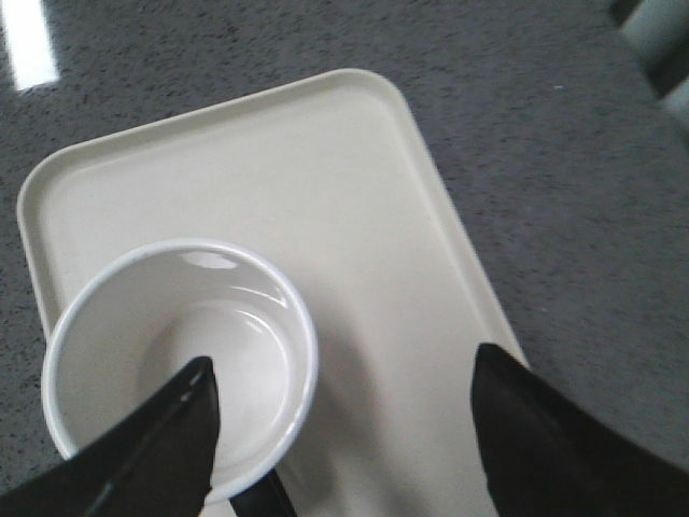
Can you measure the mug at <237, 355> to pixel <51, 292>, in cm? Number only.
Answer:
10.3
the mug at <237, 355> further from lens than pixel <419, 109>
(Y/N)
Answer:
N
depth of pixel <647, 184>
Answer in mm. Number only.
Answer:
338
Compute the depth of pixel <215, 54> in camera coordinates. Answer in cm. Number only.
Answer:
33.5
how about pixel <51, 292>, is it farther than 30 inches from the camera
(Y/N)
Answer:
N
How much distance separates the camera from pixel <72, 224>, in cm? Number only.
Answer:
29.1
